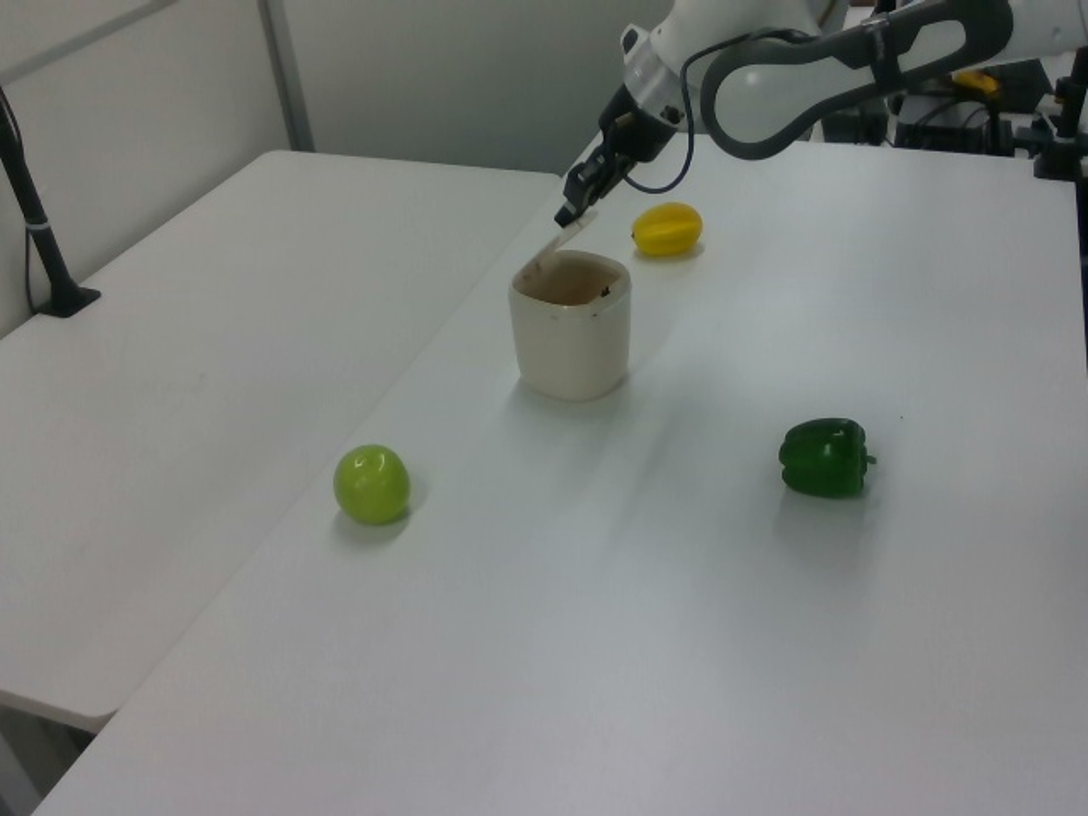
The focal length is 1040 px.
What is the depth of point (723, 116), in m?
0.913
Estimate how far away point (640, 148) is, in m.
1.069
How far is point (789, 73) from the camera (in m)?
0.883
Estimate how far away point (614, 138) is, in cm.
106.8
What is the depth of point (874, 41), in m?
0.854
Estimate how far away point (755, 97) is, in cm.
89.4
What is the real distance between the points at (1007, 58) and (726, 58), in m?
0.230
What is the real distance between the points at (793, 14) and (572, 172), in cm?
26.5
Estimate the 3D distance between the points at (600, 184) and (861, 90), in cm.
32.2
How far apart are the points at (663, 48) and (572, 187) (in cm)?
17.5
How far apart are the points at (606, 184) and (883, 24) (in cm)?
34.8
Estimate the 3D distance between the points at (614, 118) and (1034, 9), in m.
0.397
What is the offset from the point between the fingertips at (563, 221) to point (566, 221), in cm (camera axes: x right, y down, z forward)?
0.3, 0.3, -1.9
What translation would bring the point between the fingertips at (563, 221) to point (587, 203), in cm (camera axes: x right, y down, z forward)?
2.5, -1.3, -4.2
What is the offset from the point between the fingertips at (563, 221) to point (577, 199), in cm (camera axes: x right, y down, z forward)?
1.4, -1.4, -5.7
